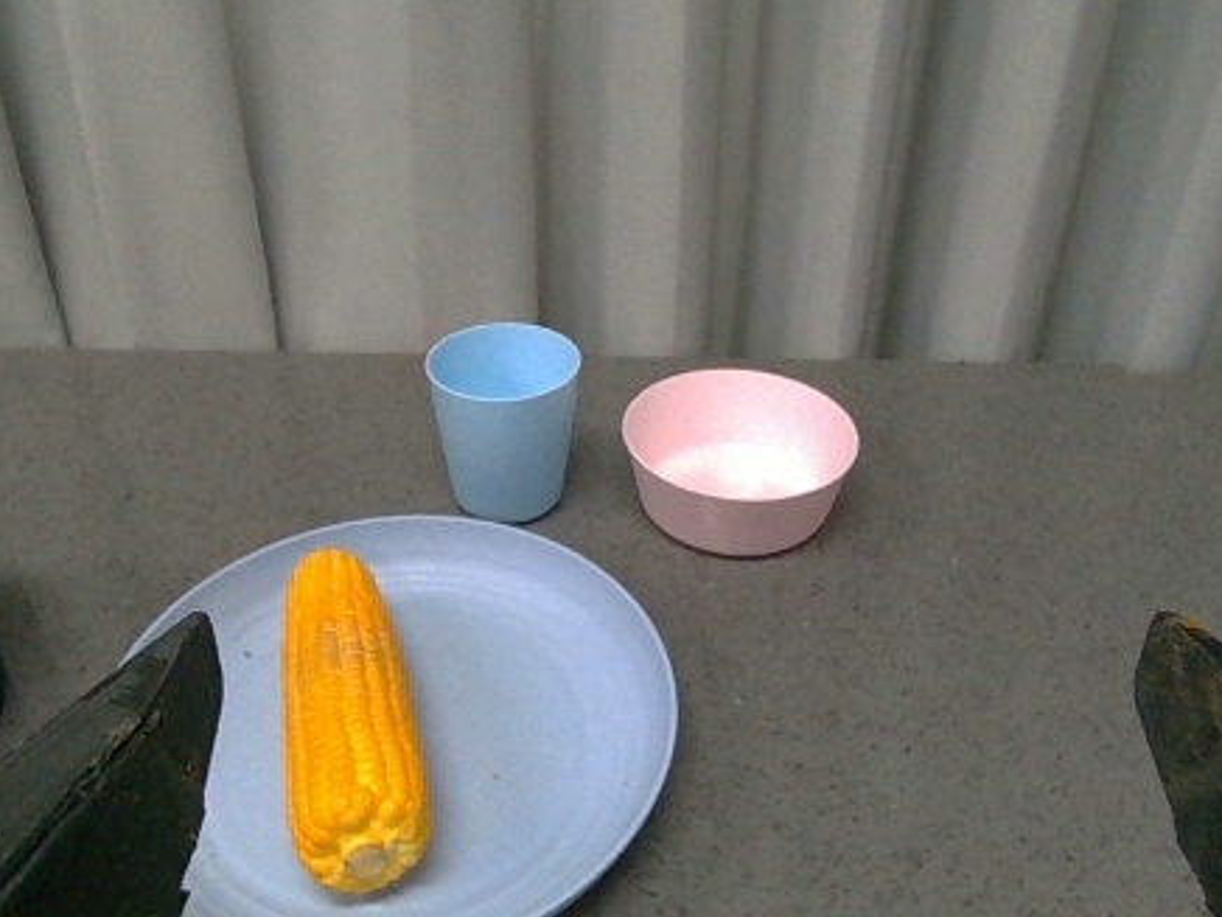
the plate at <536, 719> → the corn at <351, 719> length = 0.09 m
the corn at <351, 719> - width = 0.05 m
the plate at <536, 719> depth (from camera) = 0.45 m
